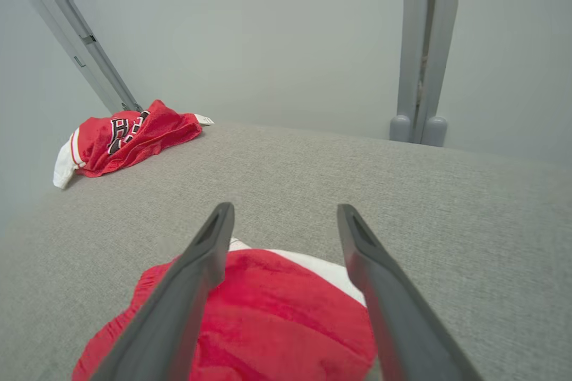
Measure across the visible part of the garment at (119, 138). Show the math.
Actual size ≈ 23.3 cm
Endpoints: (57, 159), (193, 114)
Size in pixels = √((193 − 57)² + (159 − 114)²) = 143 px
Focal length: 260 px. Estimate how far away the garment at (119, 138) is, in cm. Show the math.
Depth = focal length × actual size ÷ size in pixels = 260 × 23.3 ÷ 143 = 42.4 cm
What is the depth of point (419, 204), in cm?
23.5
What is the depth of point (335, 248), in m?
0.220
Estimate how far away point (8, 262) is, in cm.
32.9
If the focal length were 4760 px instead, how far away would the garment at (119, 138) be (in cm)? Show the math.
Depth = focal length × actual size ÷ size in pixels = 4760 × 23.3 ÷ 143 = 775.6 cm
